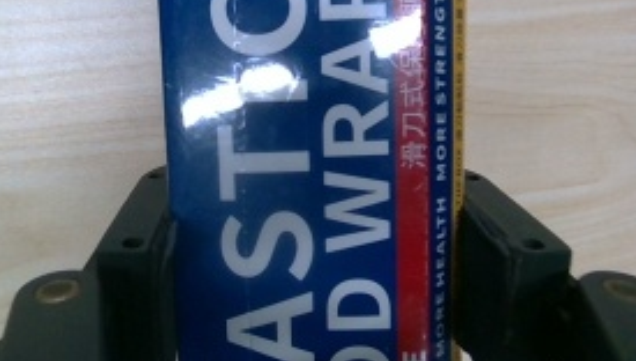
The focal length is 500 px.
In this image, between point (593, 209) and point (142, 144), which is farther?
point (593, 209)

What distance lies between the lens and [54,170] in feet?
0.462

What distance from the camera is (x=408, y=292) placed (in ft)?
0.268

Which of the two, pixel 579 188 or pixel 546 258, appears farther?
pixel 579 188

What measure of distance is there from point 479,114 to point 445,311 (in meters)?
0.110

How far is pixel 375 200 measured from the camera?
0.080 meters

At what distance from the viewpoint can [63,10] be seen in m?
0.135

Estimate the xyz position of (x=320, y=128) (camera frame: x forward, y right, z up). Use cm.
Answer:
(7.8, 0.0, 0.8)

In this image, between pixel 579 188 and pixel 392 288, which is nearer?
pixel 392 288

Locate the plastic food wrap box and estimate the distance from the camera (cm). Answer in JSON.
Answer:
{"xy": [306, 179], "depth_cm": 7.9}

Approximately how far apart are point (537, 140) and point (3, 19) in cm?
17.7

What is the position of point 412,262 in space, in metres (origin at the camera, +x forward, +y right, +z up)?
(0.081, 0.015, -0.013)

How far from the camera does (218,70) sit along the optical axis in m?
0.077

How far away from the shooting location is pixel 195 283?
80 millimetres

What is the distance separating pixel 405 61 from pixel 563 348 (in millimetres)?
47

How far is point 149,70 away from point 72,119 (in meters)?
0.027

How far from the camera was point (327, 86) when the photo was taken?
3.06 inches

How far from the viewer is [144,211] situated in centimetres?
8.1
